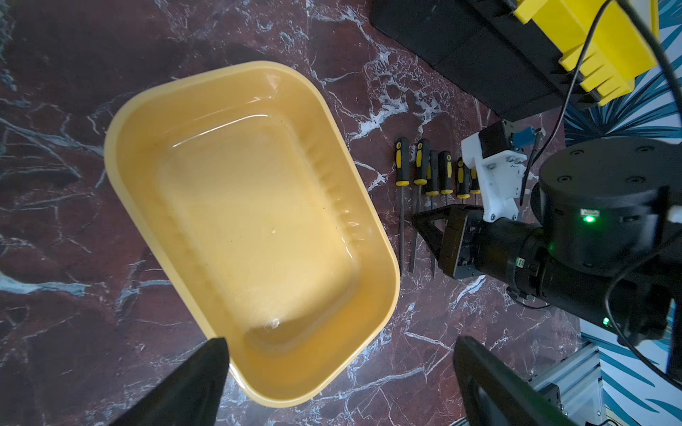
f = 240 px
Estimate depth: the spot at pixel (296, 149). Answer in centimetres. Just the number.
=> 26.5
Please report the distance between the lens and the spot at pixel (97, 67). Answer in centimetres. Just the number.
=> 19.7
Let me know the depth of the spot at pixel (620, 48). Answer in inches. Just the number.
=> 11.2
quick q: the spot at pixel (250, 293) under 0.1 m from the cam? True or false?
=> False.
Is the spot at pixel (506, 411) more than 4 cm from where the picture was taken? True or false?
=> True.
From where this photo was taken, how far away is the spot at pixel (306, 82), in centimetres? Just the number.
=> 20.7
